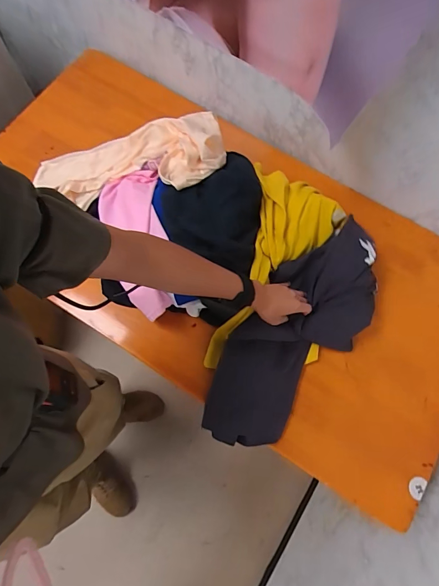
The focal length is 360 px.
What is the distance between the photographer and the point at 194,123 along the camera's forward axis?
68.1 centimetres

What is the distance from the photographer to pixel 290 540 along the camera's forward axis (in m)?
1.202

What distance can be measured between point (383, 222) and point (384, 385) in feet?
1.192

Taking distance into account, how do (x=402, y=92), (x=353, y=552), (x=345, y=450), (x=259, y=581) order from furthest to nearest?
(x=259, y=581) > (x=353, y=552) > (x=345, y=450) > (x=402, y=92)

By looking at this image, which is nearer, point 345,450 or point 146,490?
point 345,450

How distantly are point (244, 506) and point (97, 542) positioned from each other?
51.0cm

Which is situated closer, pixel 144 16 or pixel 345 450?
pixel 345 450

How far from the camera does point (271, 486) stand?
4.241 feet

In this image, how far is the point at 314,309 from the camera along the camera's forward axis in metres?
0.704

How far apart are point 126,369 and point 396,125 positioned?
3.660 feet

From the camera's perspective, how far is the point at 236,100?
821mm

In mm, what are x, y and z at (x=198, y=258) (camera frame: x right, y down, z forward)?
(-31, -50, 527)

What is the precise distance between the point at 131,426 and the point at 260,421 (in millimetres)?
837

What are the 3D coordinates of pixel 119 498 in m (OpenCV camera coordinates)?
(-0.352, 0.720, 1.256)

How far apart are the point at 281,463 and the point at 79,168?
116.6 cm

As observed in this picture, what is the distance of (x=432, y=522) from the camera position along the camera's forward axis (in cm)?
70.4

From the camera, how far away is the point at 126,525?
4.079ft

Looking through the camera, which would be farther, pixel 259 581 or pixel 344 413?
pixel 259 581

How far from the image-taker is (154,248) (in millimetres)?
470

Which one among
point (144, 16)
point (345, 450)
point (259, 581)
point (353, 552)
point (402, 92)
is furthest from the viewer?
point (259, 581)

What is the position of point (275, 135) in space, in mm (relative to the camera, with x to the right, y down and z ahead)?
(133, -374, 850)

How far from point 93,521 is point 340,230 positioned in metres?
1.245

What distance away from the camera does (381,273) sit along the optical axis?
2.562 feet
